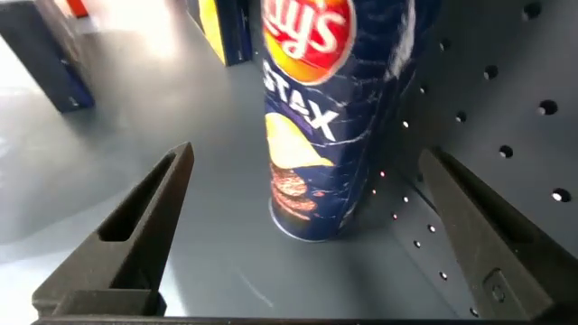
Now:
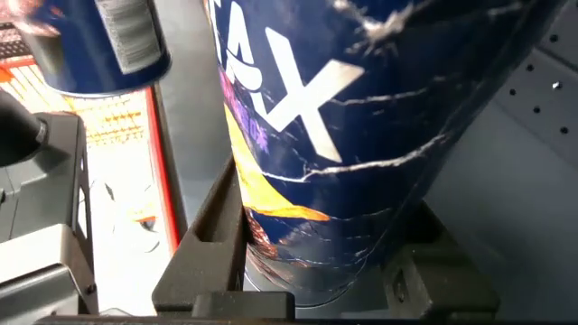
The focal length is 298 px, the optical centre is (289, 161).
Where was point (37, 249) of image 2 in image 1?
out of view
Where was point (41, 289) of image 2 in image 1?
out of view
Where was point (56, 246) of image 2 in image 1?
out of view
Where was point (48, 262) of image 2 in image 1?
out of view
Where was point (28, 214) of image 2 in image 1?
out of view
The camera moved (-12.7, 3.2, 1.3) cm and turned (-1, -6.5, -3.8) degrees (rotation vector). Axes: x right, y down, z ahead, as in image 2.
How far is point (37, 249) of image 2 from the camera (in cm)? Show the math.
In image 1: out of view, so can't triangulate
Depth ≈ 30.7 cm
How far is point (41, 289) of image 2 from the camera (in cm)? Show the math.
In image 1: out of view, so can't triangulate
Depth ≈ 30.2 cm
